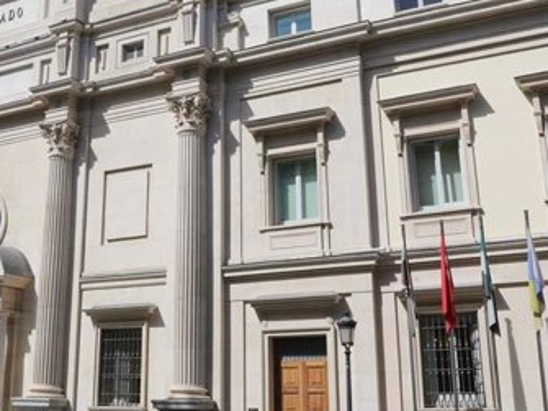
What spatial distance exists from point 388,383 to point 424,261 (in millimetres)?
2596

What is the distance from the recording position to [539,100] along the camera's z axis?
16831 mm

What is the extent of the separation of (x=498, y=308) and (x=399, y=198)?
9.86ft

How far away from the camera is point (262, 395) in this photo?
17.7 m

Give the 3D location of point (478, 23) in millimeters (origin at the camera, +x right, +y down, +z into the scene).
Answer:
(4428, -3975, 17822)

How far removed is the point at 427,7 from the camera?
18.1m

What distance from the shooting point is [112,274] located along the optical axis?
780 inches

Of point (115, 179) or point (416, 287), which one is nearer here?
point (416, 287)

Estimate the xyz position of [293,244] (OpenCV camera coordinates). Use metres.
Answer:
(0.42, 0.87, 18.28)

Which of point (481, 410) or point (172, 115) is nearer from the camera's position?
point (481, 410)

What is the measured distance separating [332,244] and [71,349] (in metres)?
7.16

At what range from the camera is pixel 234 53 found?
19.6 meters

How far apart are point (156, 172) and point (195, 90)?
92.2 inches

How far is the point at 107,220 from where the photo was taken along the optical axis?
66.9 ft

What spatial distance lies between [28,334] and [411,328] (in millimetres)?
9713

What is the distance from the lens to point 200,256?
61.1 ft

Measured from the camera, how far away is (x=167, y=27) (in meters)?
20.9

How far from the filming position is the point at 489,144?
1713 cm

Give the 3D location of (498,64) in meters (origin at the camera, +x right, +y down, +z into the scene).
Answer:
(4.74, -3.02, 17.53)

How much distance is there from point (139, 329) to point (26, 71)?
874 cm
